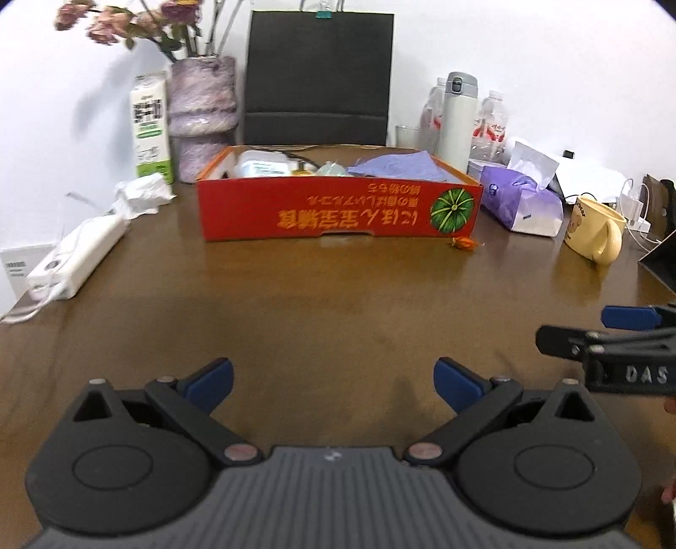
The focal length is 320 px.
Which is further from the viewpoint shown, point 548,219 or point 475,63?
point 475,63

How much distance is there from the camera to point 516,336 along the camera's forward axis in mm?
219

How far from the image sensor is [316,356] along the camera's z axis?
0.199 meters

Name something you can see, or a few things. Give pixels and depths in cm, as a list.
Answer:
- brown table [330, 304]: 24.4 cm
- purple cloth [397, 167]: 43.1 cm
- purple tissue pack [520, 203]: 37.6 cm
- white power strip [78, 258]: 23.6 cm
- red cardboard box [338, 211]: 32.4 cm
- milk carton [150, 125]: 45.6 cm

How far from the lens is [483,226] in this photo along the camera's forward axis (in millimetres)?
409

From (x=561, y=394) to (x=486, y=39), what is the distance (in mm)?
754

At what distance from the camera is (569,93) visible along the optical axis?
0.542m

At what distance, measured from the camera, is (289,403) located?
16.7 centimetres

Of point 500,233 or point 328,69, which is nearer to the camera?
point 500,233

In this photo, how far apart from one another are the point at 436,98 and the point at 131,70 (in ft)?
2.156

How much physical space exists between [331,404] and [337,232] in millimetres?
223

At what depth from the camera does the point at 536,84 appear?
0.537 metres

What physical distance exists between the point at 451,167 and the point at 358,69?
0.237 metres

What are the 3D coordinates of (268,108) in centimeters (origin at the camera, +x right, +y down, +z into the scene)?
(-11.2, -29.5, 46.7)

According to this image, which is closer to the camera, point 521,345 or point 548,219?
point 521,345

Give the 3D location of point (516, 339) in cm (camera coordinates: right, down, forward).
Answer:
(14.2, 4.4, 21.6)

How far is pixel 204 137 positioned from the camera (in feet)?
1.563

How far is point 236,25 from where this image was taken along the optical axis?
1.452ft
